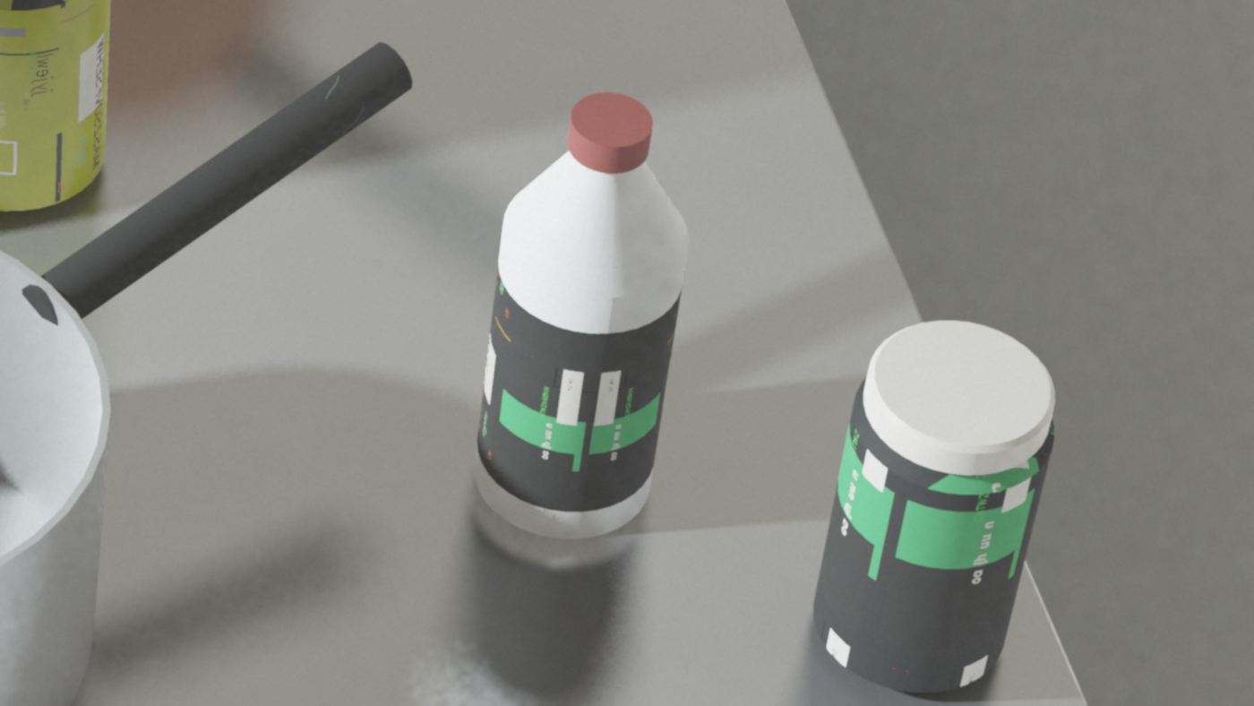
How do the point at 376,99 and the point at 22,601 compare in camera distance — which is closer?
the point at 22,601

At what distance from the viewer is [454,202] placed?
1871 millimetres

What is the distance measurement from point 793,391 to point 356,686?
24.2cm

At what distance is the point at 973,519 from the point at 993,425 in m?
0.036

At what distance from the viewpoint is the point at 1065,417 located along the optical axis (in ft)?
7.972

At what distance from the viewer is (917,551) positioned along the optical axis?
1.642 meters

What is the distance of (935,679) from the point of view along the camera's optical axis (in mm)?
1689

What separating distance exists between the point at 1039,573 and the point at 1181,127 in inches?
14.06

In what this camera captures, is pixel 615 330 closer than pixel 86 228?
Yes

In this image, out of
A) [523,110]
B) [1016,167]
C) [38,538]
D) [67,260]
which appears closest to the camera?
[38,538]

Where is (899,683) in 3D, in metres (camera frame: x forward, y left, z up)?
(1.690, -0.102, -0.123)

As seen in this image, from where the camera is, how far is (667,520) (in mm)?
1752

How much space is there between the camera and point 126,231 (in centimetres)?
165.9

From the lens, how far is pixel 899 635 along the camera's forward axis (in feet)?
5.490

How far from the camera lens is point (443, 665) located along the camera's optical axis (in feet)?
5.531

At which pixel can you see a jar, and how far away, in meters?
(934, 506), 1.625 meters

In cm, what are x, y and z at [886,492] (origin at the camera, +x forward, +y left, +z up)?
(163.2, -9.4, -5.0)

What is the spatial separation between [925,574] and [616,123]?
200 millimetres
